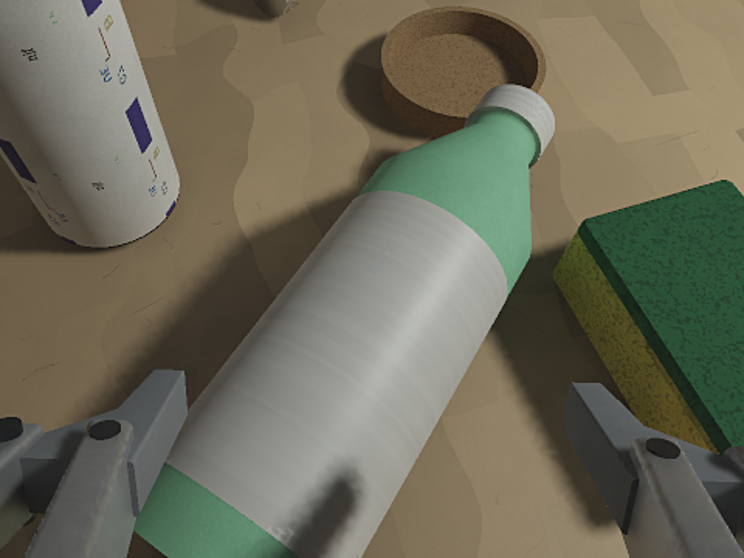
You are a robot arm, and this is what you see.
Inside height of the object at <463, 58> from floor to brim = 1.2 centimetres
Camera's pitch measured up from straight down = 31°
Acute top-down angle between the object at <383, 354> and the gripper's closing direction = 60°
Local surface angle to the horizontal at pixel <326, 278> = 28°
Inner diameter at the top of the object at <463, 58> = 6.5 centimetres
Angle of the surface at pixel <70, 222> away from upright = 0°
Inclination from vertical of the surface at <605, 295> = 2°
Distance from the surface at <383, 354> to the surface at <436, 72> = 17.5 centimetres
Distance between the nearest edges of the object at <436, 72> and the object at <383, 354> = 0.9 centimetres
